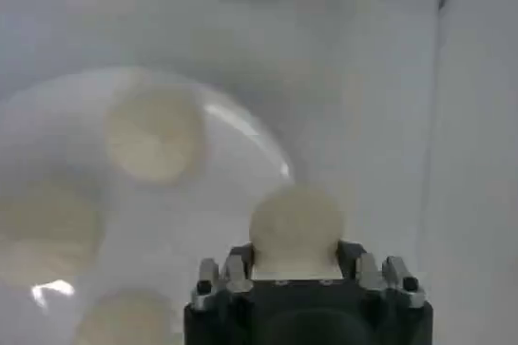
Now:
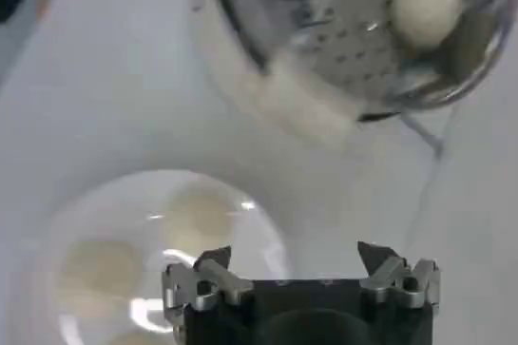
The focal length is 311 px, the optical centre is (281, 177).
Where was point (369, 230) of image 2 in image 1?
[436, 78]
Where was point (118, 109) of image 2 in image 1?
out of view
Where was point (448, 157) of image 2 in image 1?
out of view
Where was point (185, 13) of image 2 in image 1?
out of view
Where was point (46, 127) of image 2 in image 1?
out of view
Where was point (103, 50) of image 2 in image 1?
out of view
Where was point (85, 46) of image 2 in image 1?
out of view
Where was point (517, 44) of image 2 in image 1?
out of view
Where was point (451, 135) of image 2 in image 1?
out of view
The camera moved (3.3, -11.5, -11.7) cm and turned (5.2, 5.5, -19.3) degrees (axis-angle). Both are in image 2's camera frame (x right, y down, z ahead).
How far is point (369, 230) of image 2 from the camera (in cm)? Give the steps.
In image 1: (436, 78)
Lens distortion: small
With the camera's turn undone = (436, 78) rotated by (-5.2, -5.5, 19.3) degrees = (416, 159)
Shift in y = 159 − 230 = -71 px
Pixels from centre = 159 − 177 = -18 px
Depth = (focal length × move down − pixels from centre × move ahead) ÷ shift = (311 × (-11.5) − (-18) × (-11.7)) ÷ (-71) = (-3576.5 − 210.6) ÷ (-71) = -3787.1 ÷ (-71) = 53.3 cm
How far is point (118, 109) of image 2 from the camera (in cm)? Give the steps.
In image 1: out of view, so can't triangulate
Depth by eye ≈ 36.2 cm
